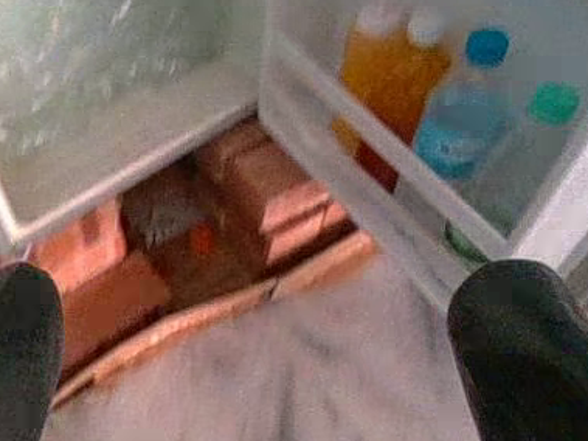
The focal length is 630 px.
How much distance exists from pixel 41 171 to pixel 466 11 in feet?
1.51

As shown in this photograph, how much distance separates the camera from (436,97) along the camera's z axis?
1.658ft

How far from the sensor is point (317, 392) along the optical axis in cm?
81.8

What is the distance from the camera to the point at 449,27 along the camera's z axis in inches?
20.31

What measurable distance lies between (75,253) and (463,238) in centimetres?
47.0

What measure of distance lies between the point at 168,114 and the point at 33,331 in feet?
2.29

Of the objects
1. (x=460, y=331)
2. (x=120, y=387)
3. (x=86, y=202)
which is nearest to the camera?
(x=460, y=331)

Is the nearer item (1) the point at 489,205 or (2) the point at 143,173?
(1) the point at 489,205

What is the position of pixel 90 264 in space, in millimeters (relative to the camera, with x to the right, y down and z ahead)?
(-264, 57, 788)

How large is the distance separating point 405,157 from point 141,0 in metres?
0.35

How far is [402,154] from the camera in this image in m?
0.52

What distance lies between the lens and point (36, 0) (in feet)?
1.96

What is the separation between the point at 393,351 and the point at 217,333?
0.787ft

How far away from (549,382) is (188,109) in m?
0.72

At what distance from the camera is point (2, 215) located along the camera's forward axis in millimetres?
595

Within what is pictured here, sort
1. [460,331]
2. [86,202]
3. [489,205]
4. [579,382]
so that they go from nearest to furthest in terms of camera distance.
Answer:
[579,382]
[460,331]
[489,205]
[86,202]

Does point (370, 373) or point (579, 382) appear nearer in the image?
point (579, 382)

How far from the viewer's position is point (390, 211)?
0.58 metres

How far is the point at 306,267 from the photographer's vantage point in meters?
0.85

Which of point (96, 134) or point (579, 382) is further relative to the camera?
point (96, 134)

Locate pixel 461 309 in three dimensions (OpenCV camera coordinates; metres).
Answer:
(0.026, 0.015, 0.104)

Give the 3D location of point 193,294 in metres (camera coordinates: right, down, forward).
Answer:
(-0.139, 0.102, 0.848)

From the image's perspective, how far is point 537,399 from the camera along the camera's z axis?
0.08 metres
